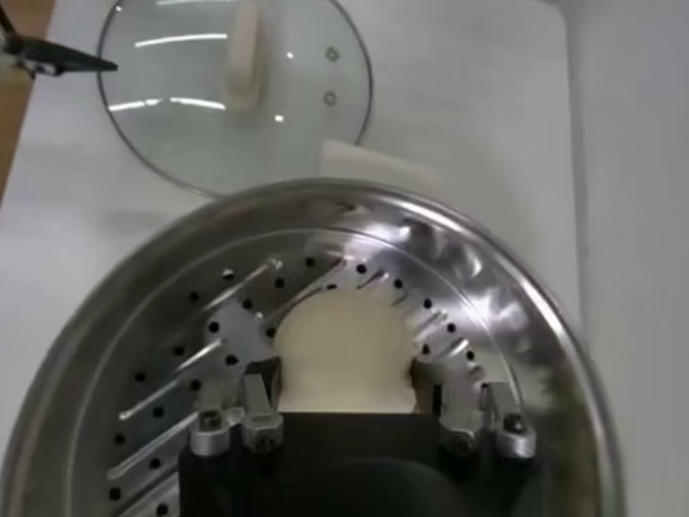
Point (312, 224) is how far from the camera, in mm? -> Looks like 278 mm.
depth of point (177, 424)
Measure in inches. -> The camera is 10.2 in from point (177, 424).
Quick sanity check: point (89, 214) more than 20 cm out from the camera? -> yes
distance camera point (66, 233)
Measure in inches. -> 16.1 in or so.
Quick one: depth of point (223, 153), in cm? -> Point (223, 153) sits about 45.4 cm away.
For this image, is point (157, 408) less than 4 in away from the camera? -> no
